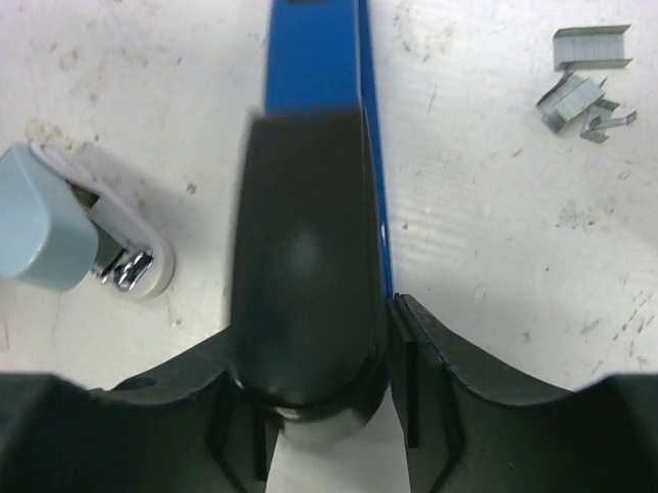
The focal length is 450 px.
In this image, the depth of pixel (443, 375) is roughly 7.9 cm.
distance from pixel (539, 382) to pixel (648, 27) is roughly 14.9 cm
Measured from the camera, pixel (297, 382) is 7.8 cm away.
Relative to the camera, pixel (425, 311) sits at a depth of 12.1 cm.
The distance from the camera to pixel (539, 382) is 7.5 cm.
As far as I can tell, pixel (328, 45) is 13.3 cm from the camera.
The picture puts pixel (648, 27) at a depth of 15.2 cm.
